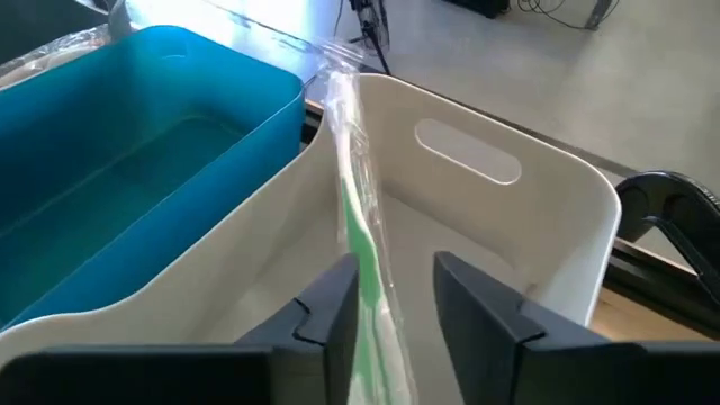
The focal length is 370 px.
can u tell if the teal bin seen at [151, 131] is left or right of gripper
Answer: left
In the wrist camera's image, what's the vertical gap between the teal bin seen at [151, 131] and the gripper's pointing direction?
Answer: 13 mm up
With respect to the gripper, is the white bin seen at [531, 226] located on the left or on the right?
Answer: right
